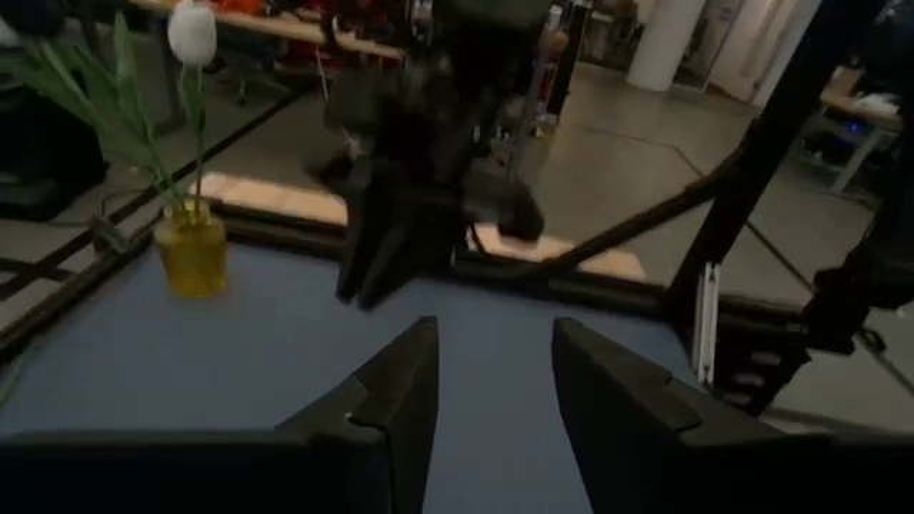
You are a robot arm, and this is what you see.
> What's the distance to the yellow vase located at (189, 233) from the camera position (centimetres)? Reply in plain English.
From the viewpoint of this photo, the yellow vase located at (189, 233) is 50.6 centimetres away.
